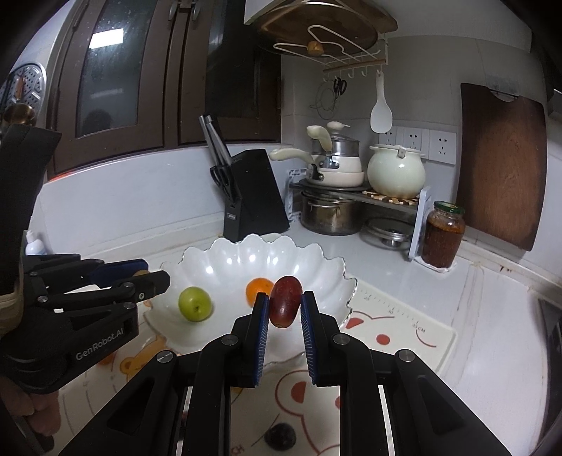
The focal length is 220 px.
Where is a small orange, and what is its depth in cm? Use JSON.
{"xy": [256, 285], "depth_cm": 30.4}
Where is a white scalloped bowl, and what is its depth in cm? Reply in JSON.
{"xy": [223, 269], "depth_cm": 37.8}
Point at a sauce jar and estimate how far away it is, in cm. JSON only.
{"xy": [445, 225], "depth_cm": 37.7}
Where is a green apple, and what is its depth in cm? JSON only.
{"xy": [196, 306], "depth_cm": 26.4}
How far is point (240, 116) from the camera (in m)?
0.596
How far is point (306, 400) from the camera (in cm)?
18.2
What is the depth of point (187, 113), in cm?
48.9
